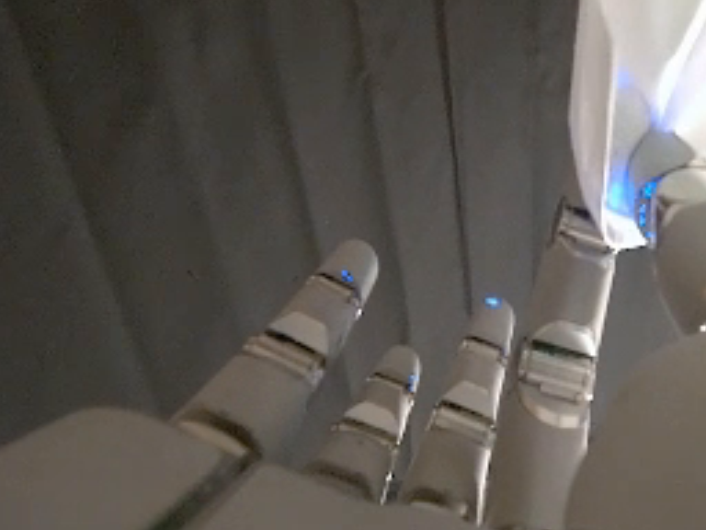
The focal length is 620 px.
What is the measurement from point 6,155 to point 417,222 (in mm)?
381

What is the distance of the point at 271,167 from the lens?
714 millimetres

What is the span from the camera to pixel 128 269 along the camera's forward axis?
72.2 centimetres

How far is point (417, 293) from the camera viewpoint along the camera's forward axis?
0.762 m

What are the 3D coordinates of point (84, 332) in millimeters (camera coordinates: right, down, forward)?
(-260, 71, 732)

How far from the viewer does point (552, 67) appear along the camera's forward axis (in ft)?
2.362

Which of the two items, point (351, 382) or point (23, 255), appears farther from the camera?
point (351, 382)

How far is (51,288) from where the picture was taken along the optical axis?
2.363ft

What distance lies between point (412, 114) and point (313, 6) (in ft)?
0.432

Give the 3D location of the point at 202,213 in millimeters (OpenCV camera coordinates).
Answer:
(-142, -43, 716)

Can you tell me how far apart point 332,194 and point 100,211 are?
21.8cm

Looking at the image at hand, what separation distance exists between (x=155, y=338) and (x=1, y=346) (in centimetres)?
13.3

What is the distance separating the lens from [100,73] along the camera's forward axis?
2.237 ft

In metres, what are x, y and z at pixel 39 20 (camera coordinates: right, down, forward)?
(-0.254, -0.189, 0.670)

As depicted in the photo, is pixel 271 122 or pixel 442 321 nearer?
pixel 271 122

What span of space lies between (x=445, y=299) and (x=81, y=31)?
419 millimetres

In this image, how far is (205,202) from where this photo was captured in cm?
71.6

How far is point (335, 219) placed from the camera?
73.2 centimetres

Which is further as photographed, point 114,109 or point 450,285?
point 450,285

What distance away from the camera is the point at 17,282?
28.18 inches

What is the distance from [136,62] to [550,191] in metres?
0.443
